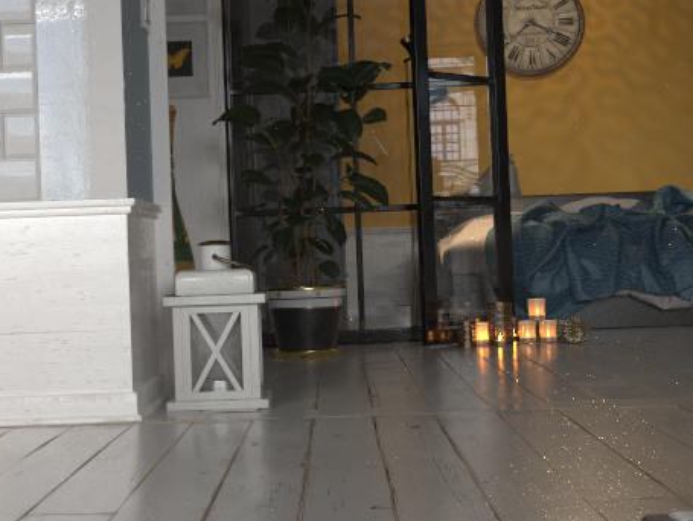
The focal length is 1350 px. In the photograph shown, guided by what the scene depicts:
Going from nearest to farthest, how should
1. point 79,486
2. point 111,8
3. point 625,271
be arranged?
point 79,486 → point 111,8 → point 625,271

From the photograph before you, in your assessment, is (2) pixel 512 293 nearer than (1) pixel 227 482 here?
No

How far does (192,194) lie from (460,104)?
1.30m

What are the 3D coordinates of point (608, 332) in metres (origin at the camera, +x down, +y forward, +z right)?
(0.35, 6.57, 1.26)

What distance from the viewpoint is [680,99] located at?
9059 mm

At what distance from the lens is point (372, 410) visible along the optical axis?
143 inches

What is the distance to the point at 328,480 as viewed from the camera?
255 cm

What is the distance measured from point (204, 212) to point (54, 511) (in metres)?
3.96

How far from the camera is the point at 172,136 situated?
237 inches

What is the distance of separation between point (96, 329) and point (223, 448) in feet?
2.40

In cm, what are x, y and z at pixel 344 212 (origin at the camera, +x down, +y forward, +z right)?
(-23, 639, -1)

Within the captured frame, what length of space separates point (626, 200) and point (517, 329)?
1750 mm

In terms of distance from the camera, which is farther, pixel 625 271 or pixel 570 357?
pixel 625 271

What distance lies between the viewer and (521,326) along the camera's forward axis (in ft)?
19.8

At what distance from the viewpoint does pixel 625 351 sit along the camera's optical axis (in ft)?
17.8

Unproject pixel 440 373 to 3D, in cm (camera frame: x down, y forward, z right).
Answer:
(39, 470, 33)

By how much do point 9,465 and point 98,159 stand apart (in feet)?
3.26

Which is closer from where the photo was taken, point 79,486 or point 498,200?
point 79,486

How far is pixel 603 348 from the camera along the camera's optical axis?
18.5ft

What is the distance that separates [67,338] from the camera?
11.8 ft

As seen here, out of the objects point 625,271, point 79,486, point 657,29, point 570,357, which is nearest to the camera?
point 79,486

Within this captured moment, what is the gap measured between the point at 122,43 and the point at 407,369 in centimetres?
187

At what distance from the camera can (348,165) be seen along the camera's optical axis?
611 centimetres
